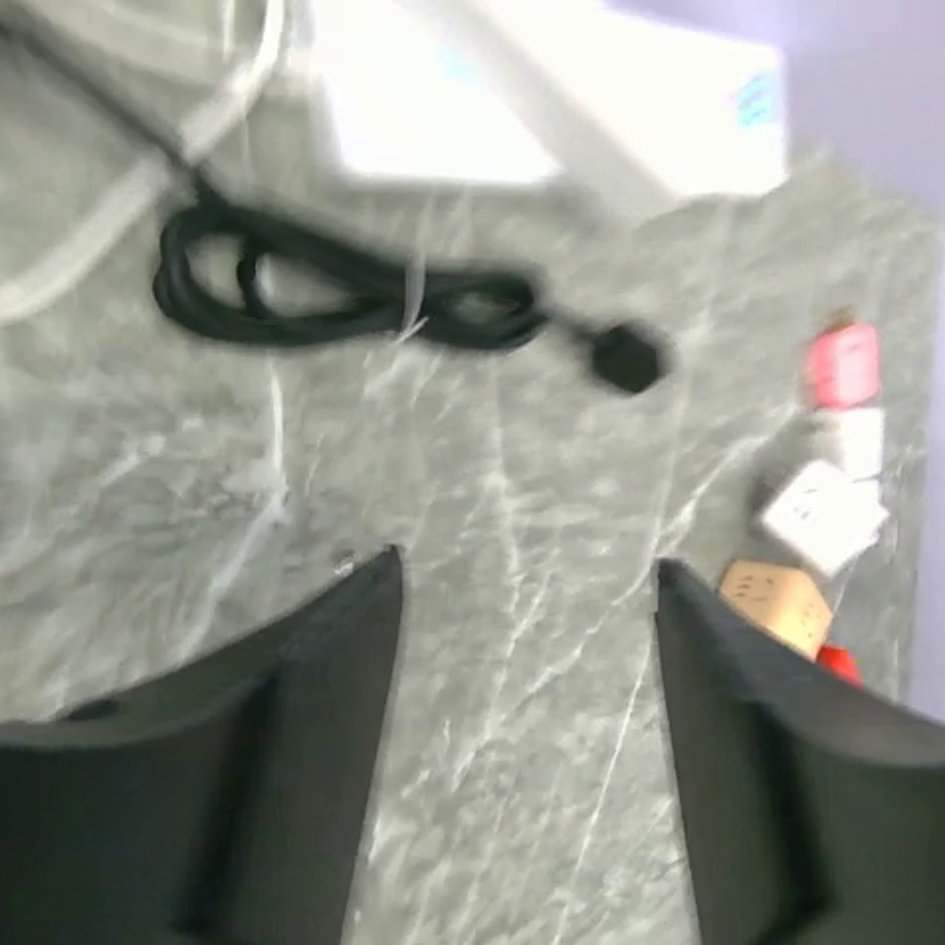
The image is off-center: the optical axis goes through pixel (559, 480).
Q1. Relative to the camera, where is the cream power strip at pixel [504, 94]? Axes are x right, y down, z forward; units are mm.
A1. (-23, -157, 314)

